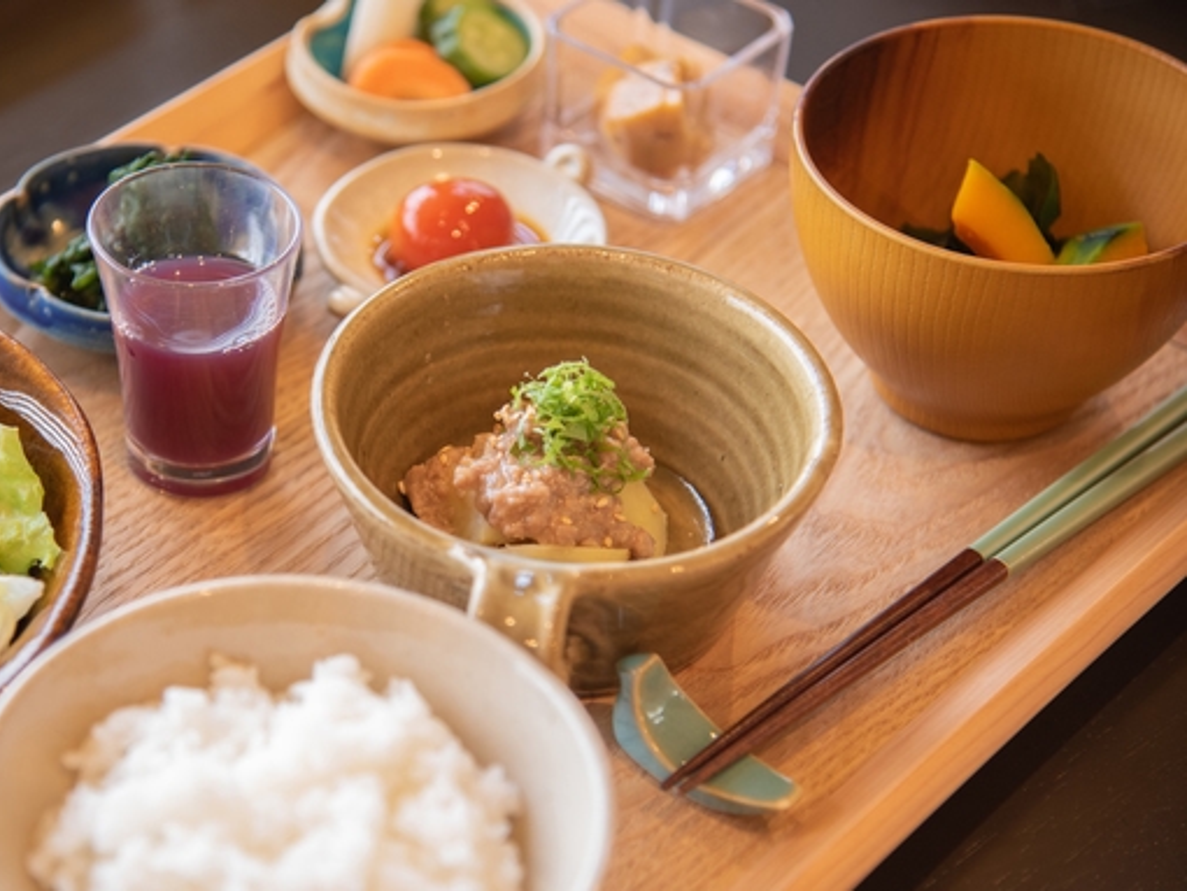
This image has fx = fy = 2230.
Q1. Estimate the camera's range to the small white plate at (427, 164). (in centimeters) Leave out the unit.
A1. 68.1

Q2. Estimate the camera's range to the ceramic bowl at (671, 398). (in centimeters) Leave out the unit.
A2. 55.6

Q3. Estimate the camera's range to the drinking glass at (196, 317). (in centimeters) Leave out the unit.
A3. 54.7

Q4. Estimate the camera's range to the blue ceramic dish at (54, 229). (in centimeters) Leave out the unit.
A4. 64.8

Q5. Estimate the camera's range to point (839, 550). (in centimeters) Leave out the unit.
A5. 55.9

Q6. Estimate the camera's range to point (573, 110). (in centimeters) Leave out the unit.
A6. 71.0

